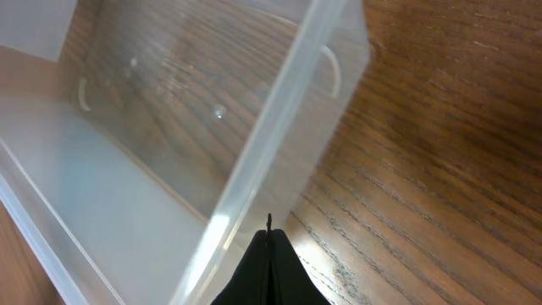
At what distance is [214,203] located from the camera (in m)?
0.212

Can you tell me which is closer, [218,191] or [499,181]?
[499,181]

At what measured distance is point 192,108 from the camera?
0.228 m

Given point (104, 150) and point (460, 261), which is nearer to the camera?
point (460, 261)

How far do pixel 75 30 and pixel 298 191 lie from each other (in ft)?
1.101

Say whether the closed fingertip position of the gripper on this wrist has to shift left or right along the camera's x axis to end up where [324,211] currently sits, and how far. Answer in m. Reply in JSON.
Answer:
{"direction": "right", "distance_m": 0.035}

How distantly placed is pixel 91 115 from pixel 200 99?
15.7 centimetres

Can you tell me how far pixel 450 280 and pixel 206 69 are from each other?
212 mm

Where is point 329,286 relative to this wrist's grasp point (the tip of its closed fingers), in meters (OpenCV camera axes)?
(0.038, 0.048, 0.072)

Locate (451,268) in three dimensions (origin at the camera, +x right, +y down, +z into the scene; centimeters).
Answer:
(9.3, 6.0, 13.8)

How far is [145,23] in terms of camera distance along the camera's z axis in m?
0.263

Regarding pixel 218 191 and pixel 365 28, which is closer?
pixel 365 28

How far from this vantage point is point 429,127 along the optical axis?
0.146 m

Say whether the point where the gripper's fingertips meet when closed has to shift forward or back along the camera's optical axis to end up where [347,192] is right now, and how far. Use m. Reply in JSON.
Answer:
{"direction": "forward", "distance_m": 0.070}

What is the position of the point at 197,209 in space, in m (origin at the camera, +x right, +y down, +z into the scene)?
(-0.056, 0.047, 0.219)

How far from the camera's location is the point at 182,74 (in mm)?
235

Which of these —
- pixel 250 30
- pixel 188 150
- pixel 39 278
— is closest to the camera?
pixel 250 30

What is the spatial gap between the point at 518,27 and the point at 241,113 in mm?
161

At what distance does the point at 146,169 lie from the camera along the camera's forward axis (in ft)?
0.822

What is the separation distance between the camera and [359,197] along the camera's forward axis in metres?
0.161

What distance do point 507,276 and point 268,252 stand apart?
0.419ft

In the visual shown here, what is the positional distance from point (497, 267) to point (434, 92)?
90 mm

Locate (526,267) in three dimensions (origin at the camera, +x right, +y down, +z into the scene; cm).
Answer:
(11.8, 5.3, 12.5)

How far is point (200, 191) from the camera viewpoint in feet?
0.720

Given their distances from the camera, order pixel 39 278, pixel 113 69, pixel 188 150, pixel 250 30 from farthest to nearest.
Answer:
pixel 39 278 → pixel 113 69 → pixel 188 150 → pixel 250 30

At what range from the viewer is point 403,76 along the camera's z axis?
0.153 meters

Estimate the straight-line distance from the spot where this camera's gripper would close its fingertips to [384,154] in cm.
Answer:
9.6
